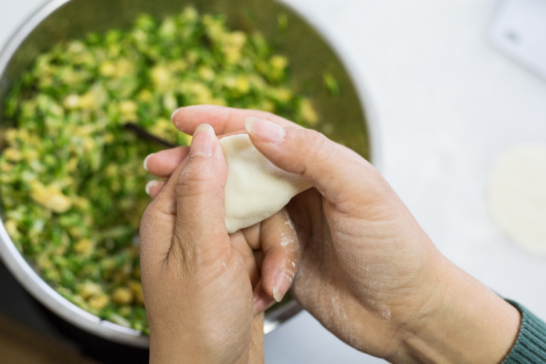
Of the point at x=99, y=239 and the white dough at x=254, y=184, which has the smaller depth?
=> the white dough at x=254, y=184
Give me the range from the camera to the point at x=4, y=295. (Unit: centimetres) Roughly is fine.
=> 39 centimetres
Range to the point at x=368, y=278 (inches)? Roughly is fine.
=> 12 inches
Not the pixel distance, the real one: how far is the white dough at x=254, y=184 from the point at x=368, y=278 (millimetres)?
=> 70 millimetres
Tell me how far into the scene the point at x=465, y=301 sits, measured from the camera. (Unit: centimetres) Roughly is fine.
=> 32 centimetres
